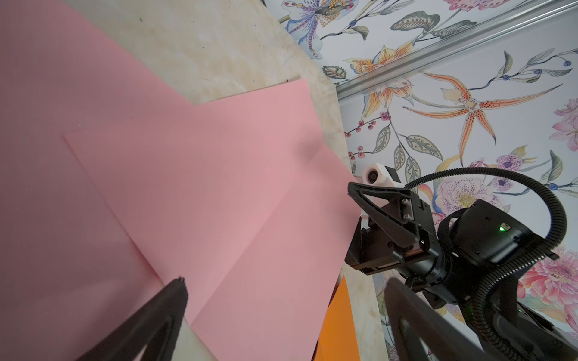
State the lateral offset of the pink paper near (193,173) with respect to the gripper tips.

left: 0.059 meters

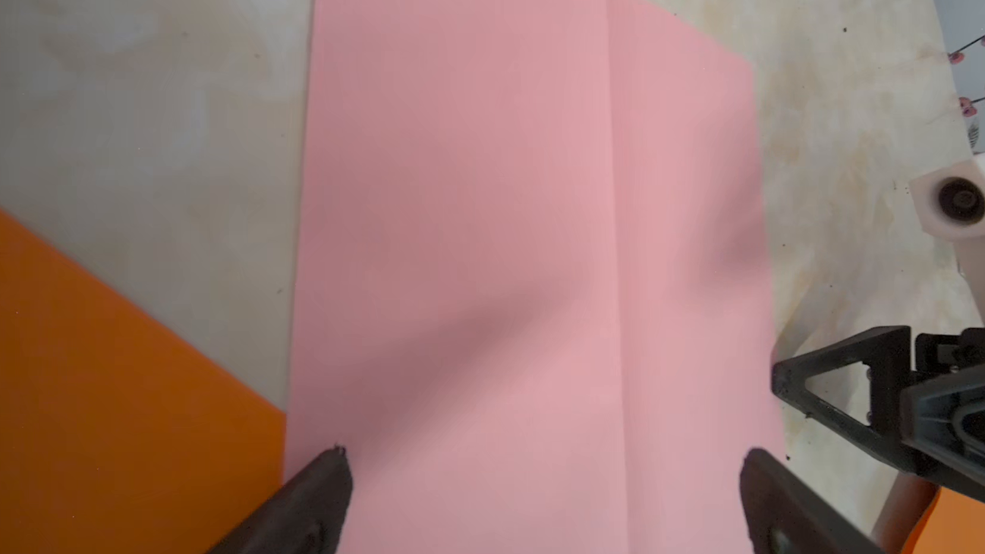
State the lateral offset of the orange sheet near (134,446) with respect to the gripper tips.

left: 0.083 meters

